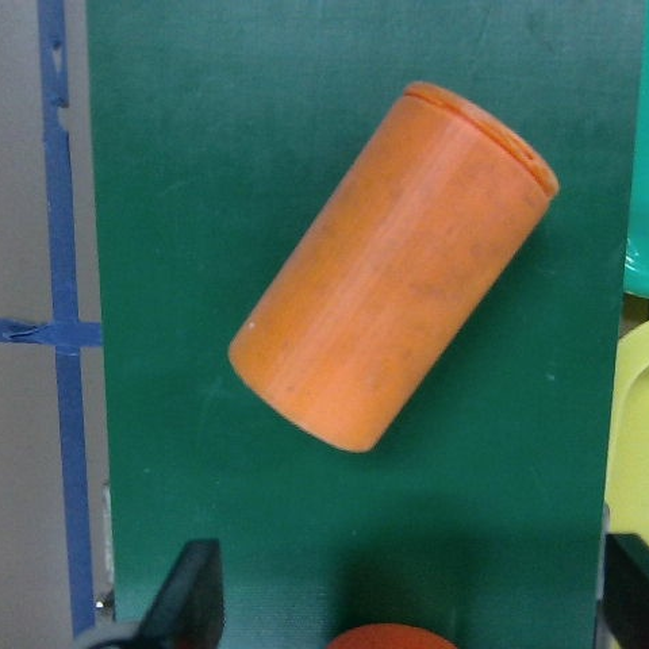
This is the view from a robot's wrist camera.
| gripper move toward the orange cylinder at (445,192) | Right 0.2 inches, then up 3.5 inches, then back 0.7 inches. |
